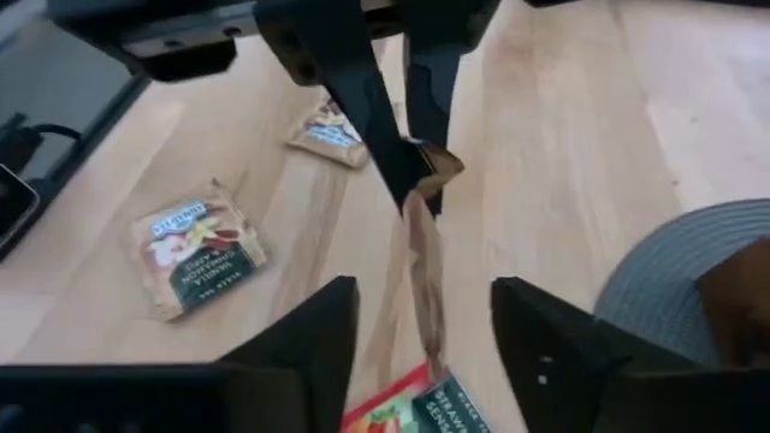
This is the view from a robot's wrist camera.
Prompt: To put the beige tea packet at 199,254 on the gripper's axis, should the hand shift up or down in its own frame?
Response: Down.

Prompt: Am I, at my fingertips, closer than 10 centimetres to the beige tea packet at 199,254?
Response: No.

